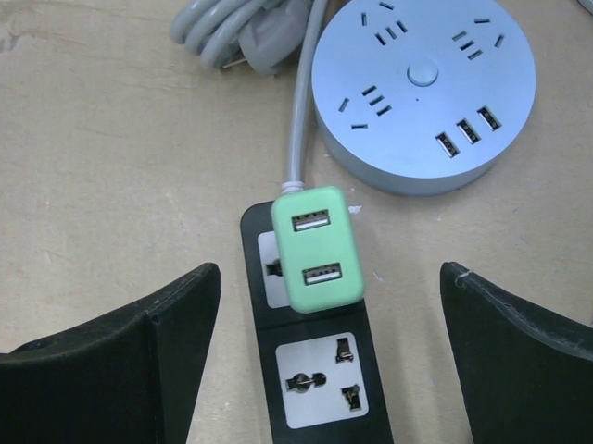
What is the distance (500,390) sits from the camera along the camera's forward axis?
3.61 inches

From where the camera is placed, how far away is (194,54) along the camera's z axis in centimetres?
24.4

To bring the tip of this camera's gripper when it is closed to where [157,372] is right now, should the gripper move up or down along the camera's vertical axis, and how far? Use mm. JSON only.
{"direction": "down", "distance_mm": 19}

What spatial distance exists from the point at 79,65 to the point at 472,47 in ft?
0.735

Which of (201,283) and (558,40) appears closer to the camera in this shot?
(201,283)

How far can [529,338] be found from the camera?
0.254 ft

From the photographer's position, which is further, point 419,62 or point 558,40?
point 558,40

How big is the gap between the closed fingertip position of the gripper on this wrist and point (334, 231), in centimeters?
2.3

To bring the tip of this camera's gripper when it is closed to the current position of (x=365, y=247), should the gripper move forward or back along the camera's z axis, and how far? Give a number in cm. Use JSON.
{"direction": "forward", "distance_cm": 5.6}

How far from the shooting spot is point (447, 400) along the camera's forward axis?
183 mm

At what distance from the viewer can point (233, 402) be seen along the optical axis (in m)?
0.197

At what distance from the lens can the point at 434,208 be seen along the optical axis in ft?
0.669

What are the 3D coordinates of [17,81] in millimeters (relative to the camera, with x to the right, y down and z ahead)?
(-166, -84, 256)

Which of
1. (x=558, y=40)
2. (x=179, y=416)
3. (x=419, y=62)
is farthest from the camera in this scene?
(x=558, y=40)

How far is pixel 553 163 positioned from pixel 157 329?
205mm

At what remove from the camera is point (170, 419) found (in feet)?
0.351

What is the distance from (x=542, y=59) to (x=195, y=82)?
198mm

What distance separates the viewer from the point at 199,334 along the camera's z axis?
12.9 centimetres

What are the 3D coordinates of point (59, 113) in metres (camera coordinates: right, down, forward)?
(-0.137, -0.063, 0.247)

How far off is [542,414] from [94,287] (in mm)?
212

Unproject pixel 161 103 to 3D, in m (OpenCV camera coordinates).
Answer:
(-0.077, -0.068, 0.239)

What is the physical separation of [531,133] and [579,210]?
0.156ft

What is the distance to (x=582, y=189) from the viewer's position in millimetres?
196

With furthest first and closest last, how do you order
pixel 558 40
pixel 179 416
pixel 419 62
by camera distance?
pixel 558 40 > pixel 419 62 > pixel 179 416

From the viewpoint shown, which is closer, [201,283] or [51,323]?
[201,283]

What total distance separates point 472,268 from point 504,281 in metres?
0.017

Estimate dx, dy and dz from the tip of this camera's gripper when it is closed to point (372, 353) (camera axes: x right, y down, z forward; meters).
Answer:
(0.019, 0.037, 0.015)
